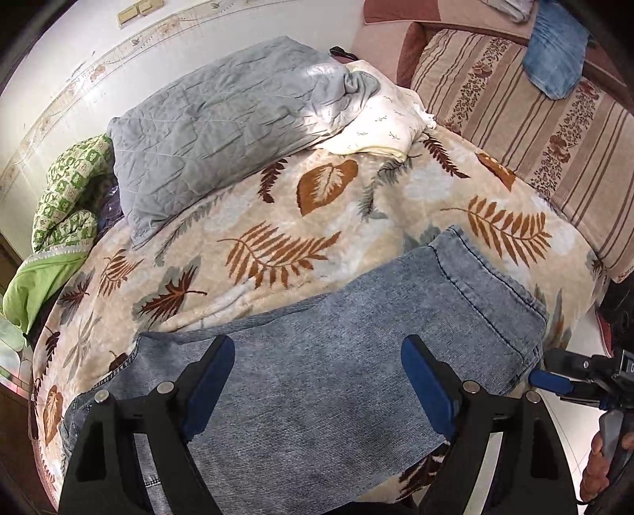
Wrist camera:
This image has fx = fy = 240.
> What's farther from the viewpoint: the point at column 217, row 433 or the point at column 114, row 303? Format: JSON
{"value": "point at column 114, row 303"}
> How far away from the viewer does the point at column 371, row 279 sit, in centimeters? Format: JSON
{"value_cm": 23.0}
> Is the point at column 409, row 321 less than 9 centimeters away from where the picture was taken? Format: JSON
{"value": false}
